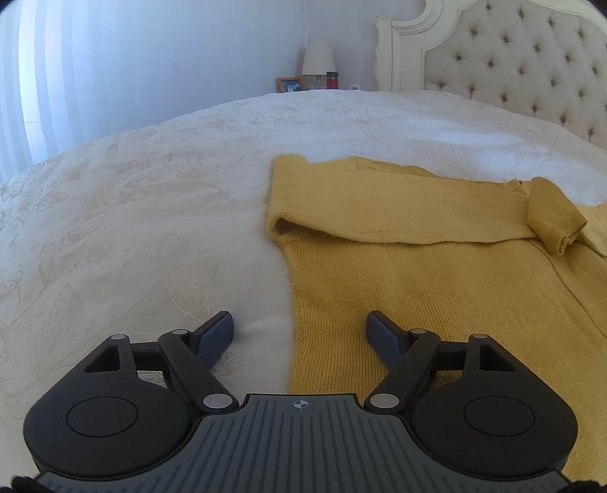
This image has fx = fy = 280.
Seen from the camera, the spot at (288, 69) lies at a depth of 153cm.
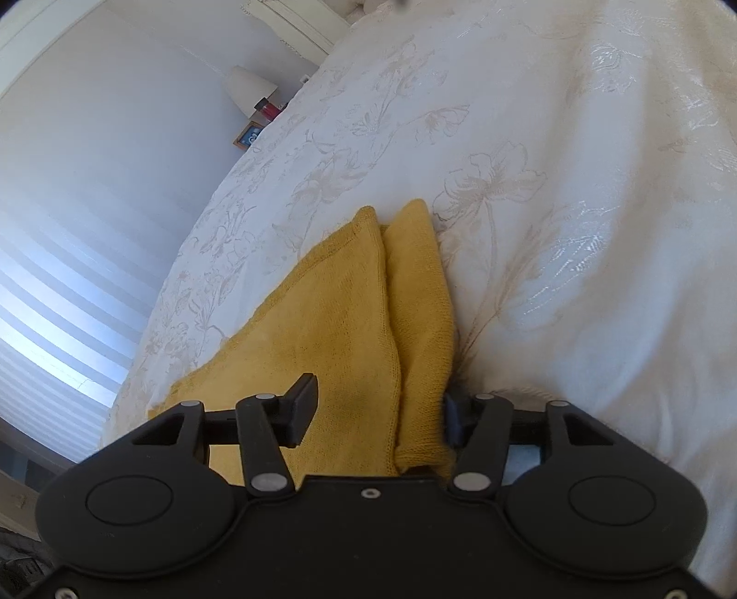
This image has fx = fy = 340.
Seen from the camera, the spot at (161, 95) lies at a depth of 125cm.
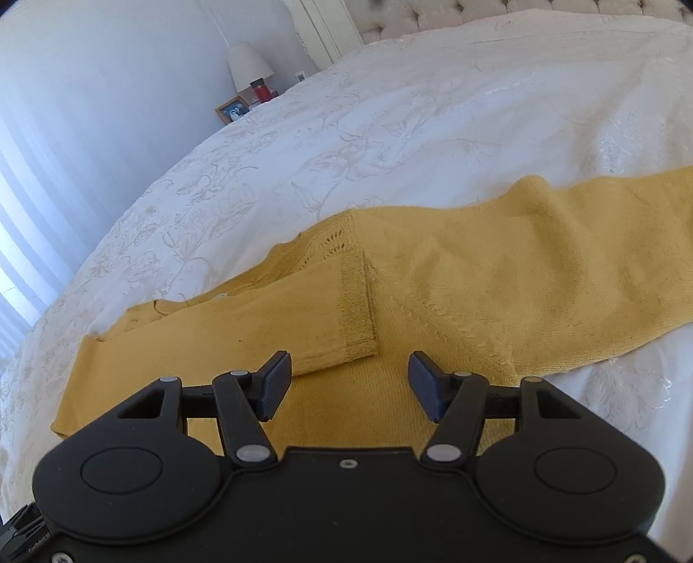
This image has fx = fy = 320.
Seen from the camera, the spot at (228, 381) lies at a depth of 9cm.
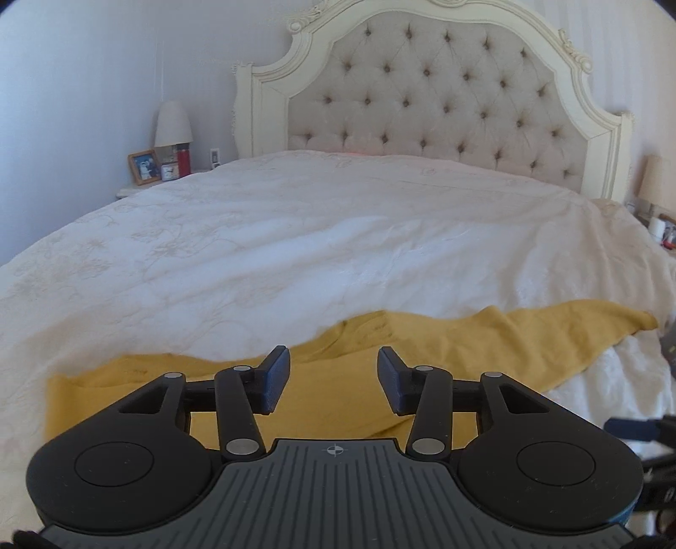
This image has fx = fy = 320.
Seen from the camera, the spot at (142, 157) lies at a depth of 133cm.
